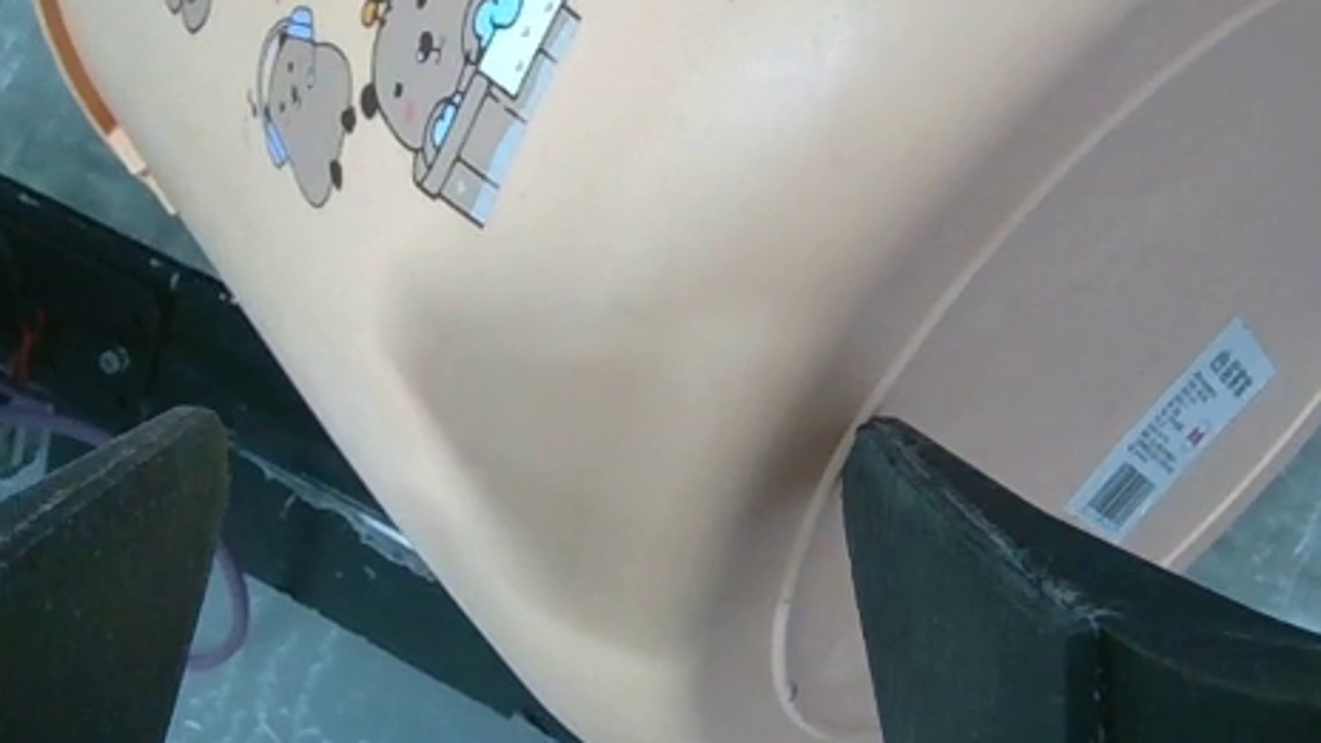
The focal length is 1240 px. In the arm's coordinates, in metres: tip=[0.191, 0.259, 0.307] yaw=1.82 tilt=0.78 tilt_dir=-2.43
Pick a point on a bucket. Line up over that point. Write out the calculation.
Bucket: pixel (778, 24)
Spot straight below the gripper: (530, 436)
Gap right in the image ≈ 0.030 m
Gap up in the image ≈ 0.049 m
Image right, in the arm's axes = (cos(yaw), sin(yaw)) = (cos(1.82), sin(1.82)) = (-0.247, 0.969)
Image up, in the arm's axes = (-sin(yaw), cos(yaw)) = (-0.969, -0.247)
Move = gap right * image right + gap up * image up = 0.030 * (-0.247, 0.969) + 0.049 * (-0.969, -0.247) = (-0.055, 0.017) m
Goal = tip + move = (0.191, 0.259) + (-0.055, 0.017) = (0.136, 0.276) m
Distance to move = sqrt((-0.055)^2 + 0.017^2) = 0.058 m
Already lined up (within 0.02 m)? 0.058 >= 0.02, so no
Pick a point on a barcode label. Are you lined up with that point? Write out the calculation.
Barcode label: pixel (1197, 408)
Spot straight below the gripper: (530, 436)
Gap right in the image ≈ 0.076 m
Gap up in the image ≈ -0.010 m, ignoring height (the point only appears above the landing spot because of the viewpoint)
Image right, in the arm's axes = (cos(yaw), sin(yaw)) = (cos(1.82), sin(1.82)) = (-0.247, 0.969)
Image up, in the arm's axes = (-sin(yaw), cos(yaw)) = (-0.969, -0.247)
Move = gap right * image right + gap up * image up = 0.076 * (-0.247, 0.969) + (-0.010) * (-0.969, -0.247) = (-0.009, 0.076) m
Goal = tip + move = (0.191, 0.259) + (-0.009, 0.076) = (0.182, 0.335) m
Distance to move = sqrt((-0.009)^2 + 0.076^2) = 0.077 m
Lined up (within 0.02 m)? 0.077 >= 0.02, so no
